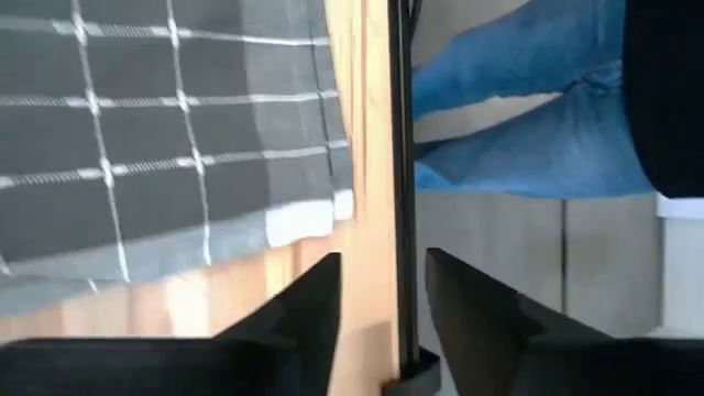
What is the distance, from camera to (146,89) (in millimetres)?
161

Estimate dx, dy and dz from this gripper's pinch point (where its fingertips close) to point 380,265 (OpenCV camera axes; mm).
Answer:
(7, 25, 137)

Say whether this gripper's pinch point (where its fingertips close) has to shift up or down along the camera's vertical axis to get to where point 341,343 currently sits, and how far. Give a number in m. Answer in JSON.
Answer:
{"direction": "down", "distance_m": 0.074}

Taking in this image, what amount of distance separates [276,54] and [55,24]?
0.094 m

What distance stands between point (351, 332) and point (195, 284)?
10.8 cm

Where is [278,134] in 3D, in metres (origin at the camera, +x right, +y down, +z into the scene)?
(-0.042, -0.037, 0.198)

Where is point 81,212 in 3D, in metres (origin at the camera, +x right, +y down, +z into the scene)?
(-0.116, 0.005, 0.150)

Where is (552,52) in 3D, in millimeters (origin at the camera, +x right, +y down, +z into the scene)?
(322, -242, 573)

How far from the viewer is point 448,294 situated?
8.6cm

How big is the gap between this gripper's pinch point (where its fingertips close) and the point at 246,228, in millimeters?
106

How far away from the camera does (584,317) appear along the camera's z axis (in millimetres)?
1984

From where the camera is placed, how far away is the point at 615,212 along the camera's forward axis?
6.353 feet

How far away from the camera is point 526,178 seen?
1.980ft

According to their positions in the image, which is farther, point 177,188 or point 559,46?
point 559,46

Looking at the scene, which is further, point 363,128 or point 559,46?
point 559,46

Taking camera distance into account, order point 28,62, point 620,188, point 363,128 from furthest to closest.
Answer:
point 620,188, point 363,128, point 28,62

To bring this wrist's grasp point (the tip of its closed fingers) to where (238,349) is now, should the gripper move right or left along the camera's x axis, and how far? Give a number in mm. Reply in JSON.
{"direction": "left", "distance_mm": 21}

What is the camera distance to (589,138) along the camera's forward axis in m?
0.506

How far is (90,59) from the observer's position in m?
0.148

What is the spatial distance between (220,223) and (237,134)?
0.047 meters

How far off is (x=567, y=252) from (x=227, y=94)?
2065 mm

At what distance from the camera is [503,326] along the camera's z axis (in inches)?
2.46

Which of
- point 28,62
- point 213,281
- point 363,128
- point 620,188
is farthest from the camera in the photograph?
point 620,188

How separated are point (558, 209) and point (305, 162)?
75.06 inches

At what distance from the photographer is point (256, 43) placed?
0.188 metres

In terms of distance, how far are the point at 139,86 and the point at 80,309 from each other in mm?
101

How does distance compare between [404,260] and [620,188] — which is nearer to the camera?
[404,260]
